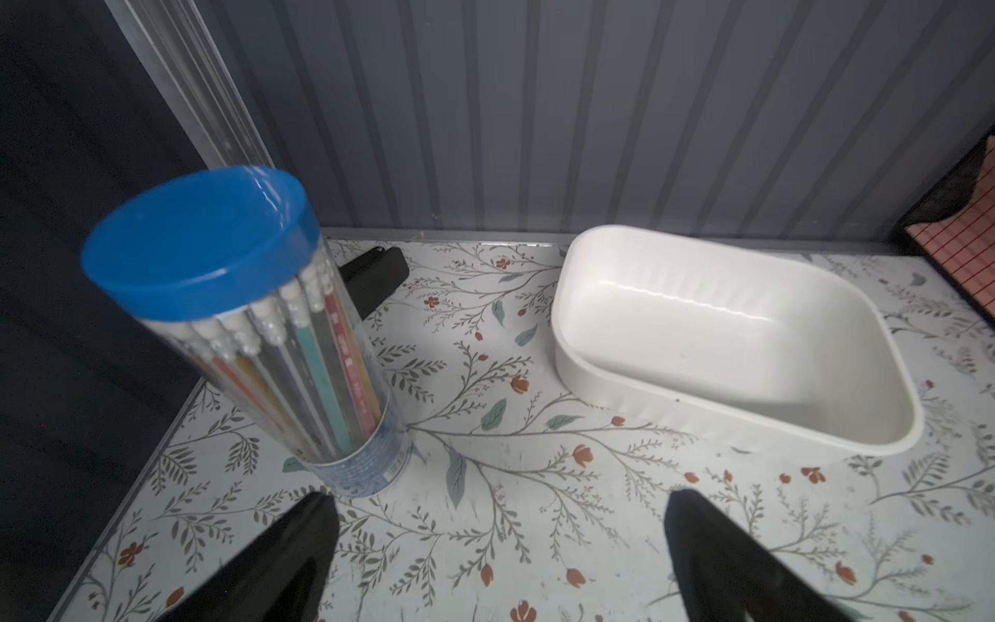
Along the hand's up/down axis, how far is the pencil tube seen at (215,243) from the gripper's pointing line?

5.5 cm up.

What's the along-axis gap between the gripper tips and the pencil tube seen at (215,243)?

Approx. 4.7 cm.

Figure out whether the pencil tube seen at (215,243) lies left or right of the hand.

Left.

